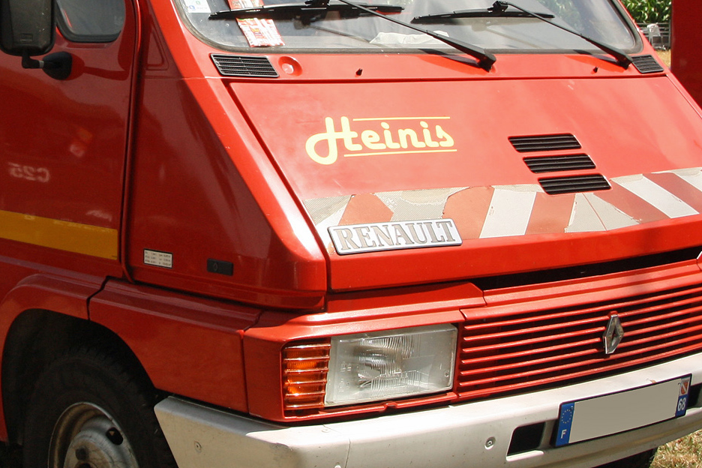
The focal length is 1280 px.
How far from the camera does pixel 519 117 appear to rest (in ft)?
12.1

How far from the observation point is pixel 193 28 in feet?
10.9

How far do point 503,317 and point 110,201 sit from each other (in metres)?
1.08

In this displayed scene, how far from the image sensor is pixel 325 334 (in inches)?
118

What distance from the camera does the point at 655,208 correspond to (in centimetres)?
372

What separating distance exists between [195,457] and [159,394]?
290 millimetres

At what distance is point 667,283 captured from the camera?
12.1 ft

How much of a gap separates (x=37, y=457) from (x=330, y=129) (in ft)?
4.44

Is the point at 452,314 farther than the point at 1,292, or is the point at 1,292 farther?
the point at 1,292

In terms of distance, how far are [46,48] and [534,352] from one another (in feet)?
5.08

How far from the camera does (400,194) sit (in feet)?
10.7

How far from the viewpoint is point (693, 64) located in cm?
813

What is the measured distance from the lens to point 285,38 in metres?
3.49

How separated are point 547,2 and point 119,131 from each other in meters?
1.71

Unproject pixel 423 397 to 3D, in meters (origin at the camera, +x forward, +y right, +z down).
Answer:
(3.17, 0.17, 0.40)

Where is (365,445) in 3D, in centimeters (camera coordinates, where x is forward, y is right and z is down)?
(301, 3, 49)

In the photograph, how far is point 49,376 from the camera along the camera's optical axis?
12.0ft

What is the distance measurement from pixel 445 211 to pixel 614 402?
700 mm

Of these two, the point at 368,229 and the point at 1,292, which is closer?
the point at 368,229

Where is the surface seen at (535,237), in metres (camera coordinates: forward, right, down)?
(3.36, 0.47, 0.01)
